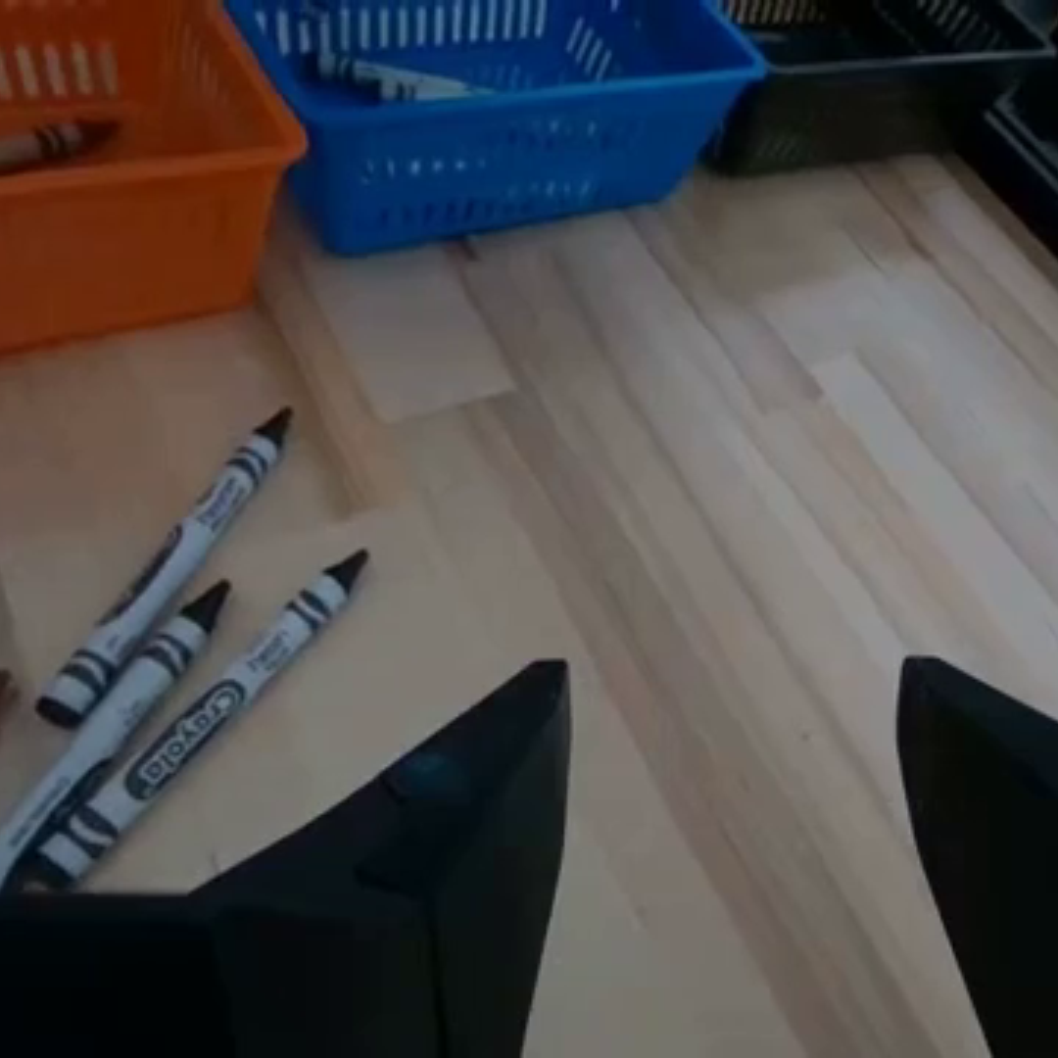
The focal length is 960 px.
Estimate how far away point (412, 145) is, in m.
0.252
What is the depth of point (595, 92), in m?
0.269
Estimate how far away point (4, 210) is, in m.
0.194
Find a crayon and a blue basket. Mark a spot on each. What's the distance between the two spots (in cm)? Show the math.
Crayon: at (116, 636), depth ≈ 19.8 cm
Blue basket: at (580, 57), depth ≈ 36.3 cm
Gap across the image ≈ 22.1 cm
Depth gap = 36.3 - 19.8 = 16.5 cm
Distance = √(gap across the image² + depth gap²) = √(22.1² + 16.5²) = 27.6 cm
